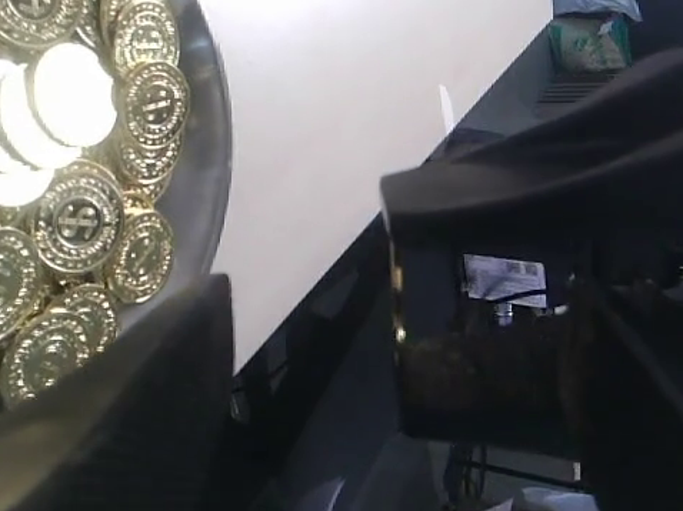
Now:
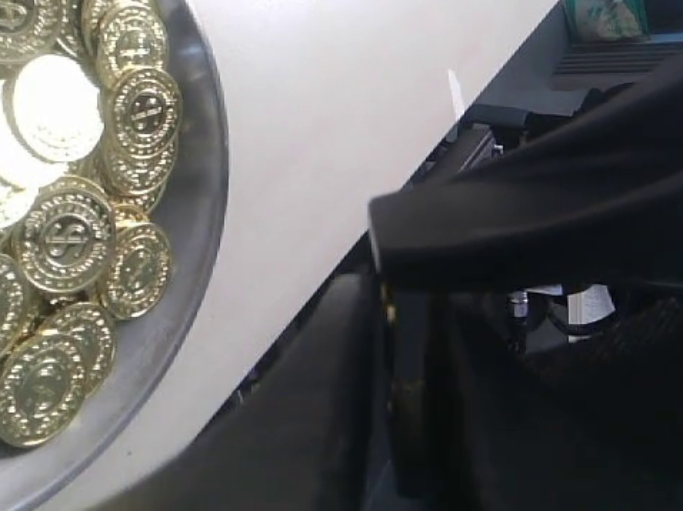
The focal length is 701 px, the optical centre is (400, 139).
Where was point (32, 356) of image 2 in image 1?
[41, 332]
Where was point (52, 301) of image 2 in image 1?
[61, 282]
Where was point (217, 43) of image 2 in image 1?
[224, 44]
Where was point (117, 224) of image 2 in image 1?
[125, 211]
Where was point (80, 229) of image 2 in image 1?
[91, 212]
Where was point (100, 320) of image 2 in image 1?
[106, 303]
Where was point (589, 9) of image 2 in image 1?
[574, 40]
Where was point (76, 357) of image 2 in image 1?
[82, 337]
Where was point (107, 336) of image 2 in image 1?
[112, 319]
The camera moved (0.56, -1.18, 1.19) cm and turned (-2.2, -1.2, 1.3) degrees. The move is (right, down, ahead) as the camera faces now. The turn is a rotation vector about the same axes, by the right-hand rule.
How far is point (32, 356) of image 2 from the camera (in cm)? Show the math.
Match in image 1: (41, 332)
Lens distortion: small
Without the rotation = (41, 332) rotated by (2.2, 1.2, -1.3) degrees = (67, 309)
Shift in y = 309 − 356 = -47 px
Pixels from centre = 309 − 139 = 170 px
Depth = (focal length × move down − pixels from centre × move ahead) ÷ shift = (701 × (-1.18) − 170 × 1.19) ÷ (-47) = (-827.18 − 202.3) ÷ (-47) = -1029.48 ÷ (-47) = 21.9 cm
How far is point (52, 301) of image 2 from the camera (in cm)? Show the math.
Match in image 1: (61, 282)
Lens distortion: small
Without the rotation = (61, 282) rotated by (2.2, 1.2, -1.3) degrees = (84, 260)
Shift in y = 260 − 301 = -41 px
Pixels from centre = 260 − 139 = 121 px
Depth = (focal length × move down − pixels from centre × move ahead) ÷ shift = (701 × (-1.18) − 121 × 1.19) ÷ (-41) = (-827.18 − 143.99) ÷ (-41) = -971.17 ÷ (-41) = 23.7 cm
